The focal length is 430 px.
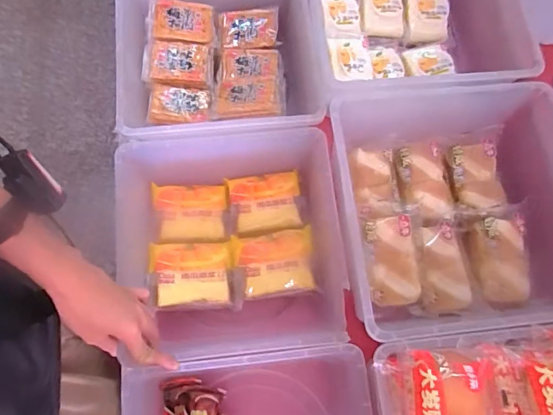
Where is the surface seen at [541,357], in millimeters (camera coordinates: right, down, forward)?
(248, 140, 411)

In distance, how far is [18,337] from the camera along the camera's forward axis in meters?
0.437

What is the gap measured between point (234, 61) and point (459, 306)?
20.27 inches

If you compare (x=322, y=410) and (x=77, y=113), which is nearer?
(x=322, y=410)

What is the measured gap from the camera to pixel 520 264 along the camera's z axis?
57.9cm

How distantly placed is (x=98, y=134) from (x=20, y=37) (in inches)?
19.76

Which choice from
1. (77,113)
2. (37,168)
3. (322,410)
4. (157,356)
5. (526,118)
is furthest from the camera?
(77,113)

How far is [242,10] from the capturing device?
75.0cm

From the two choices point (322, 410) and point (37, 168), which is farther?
point (322, 410)

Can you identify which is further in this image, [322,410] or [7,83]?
[7,83]

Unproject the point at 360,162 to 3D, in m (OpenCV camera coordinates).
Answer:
(0.118, -0.064, 0.611)

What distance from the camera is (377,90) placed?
55.1cm

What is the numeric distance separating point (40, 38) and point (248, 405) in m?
1.530

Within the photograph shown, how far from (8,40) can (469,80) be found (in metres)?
1.632

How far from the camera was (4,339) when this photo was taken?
0.420 m

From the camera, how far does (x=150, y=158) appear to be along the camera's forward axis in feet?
2.028

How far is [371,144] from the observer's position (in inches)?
24.70

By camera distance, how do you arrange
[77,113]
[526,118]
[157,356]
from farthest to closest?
[77,113], [526,118], [157,356]

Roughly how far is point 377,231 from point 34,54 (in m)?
1.519

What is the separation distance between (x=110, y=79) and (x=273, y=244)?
115.7cm

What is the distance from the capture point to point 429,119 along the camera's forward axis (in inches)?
23.90

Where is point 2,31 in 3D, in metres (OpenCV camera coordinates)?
(-0.995, -0.639, 1.562)

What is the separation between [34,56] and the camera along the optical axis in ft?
5.057
